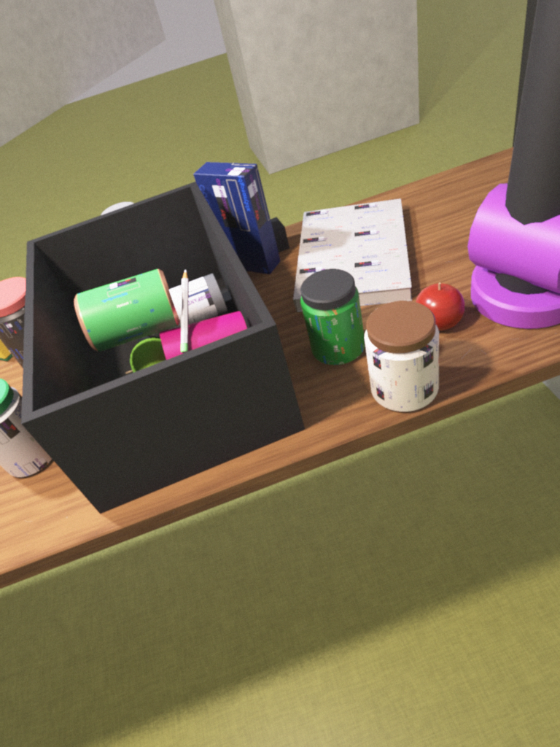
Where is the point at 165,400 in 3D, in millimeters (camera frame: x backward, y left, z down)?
(-545, 117, 27)

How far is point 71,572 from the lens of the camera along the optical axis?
4.599ft

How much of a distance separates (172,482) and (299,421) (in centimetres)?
16.6

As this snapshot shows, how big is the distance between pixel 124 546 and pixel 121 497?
2.943ft

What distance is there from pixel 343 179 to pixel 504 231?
209.4 cm

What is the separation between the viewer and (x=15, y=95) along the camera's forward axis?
13.413 ft

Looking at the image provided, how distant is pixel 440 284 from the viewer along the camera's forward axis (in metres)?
0.695

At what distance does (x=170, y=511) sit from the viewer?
24.11 inches

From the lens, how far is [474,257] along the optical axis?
0.689 metres

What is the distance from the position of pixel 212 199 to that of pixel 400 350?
0.430m

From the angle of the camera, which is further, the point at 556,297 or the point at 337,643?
the point at 337,643

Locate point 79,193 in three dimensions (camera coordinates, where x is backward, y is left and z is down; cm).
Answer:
(-312.3, 116.9, -105.0)

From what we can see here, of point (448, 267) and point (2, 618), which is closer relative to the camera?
point (448, 267)

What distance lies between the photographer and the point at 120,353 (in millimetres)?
821

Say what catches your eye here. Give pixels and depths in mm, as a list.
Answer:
- jar (402, 355): 569 mm

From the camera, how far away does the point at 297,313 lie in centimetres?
80.5

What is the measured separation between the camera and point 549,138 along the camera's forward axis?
55.6 cm

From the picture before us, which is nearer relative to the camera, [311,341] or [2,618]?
[311,341]
